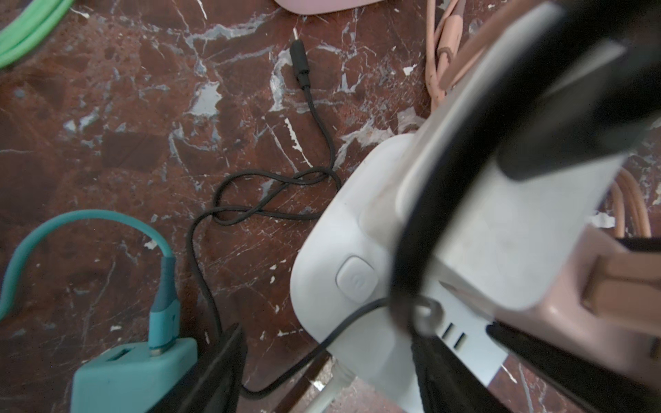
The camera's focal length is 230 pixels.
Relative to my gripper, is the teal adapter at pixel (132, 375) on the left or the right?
left
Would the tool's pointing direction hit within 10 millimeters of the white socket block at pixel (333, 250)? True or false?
false
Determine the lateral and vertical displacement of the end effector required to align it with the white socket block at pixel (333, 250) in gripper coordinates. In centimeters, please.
right by 0.3 centimeters, up by 2.9 centimeters
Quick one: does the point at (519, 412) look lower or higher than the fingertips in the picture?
lower
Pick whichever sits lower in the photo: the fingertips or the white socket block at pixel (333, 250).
the fingertips
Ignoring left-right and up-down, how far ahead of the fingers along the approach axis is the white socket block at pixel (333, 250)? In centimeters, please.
1.7 centimeters
